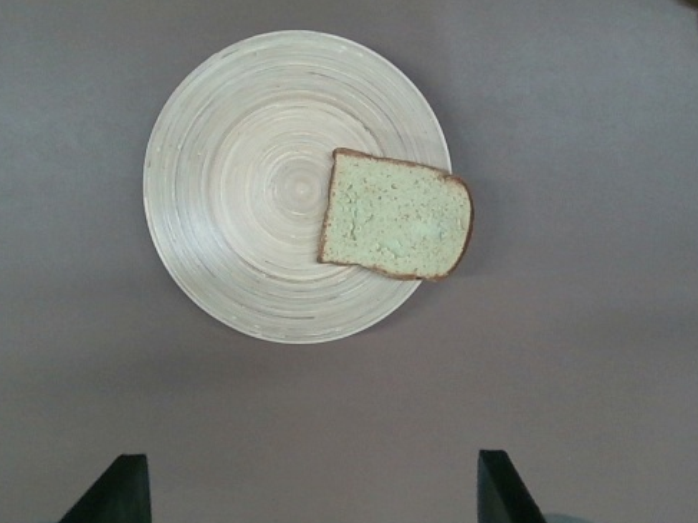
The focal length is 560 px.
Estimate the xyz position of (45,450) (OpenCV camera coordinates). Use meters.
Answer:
(-0.345, 0.214, 0.630)

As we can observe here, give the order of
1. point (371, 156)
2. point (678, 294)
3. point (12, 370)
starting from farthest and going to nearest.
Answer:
point (12, 370), point (678, 294), point (371, 156)

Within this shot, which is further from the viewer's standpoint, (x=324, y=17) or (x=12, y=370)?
(x=12, y=370)

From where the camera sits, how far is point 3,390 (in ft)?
2.03

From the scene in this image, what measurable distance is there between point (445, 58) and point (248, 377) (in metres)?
0.39

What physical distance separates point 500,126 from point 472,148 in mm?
35

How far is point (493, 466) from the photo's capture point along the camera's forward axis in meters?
0.14

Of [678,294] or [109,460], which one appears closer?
[678,294]

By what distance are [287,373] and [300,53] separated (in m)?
0.33

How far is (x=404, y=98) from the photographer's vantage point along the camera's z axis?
1.719 ft

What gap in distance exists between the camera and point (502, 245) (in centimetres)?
57.2

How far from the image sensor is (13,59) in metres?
0.56

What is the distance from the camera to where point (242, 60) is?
52.2cm

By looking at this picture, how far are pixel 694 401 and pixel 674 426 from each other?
3.4cm

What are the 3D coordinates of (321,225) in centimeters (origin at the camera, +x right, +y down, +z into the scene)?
(-2.8, -3.7, 57.0)

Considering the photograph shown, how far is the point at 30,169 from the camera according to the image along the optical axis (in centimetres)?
57.9

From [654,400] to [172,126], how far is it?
57.1cm

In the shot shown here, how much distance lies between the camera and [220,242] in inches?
22.40

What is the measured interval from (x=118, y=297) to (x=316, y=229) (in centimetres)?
22.8

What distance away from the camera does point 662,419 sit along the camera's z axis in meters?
0.59

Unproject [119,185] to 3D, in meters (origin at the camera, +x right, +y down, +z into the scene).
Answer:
(-0.241, -0.080, 0.581)

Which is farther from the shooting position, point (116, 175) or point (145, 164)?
point (116, 175)

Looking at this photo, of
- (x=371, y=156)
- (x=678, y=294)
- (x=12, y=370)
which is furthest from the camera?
(x=12, y=370)
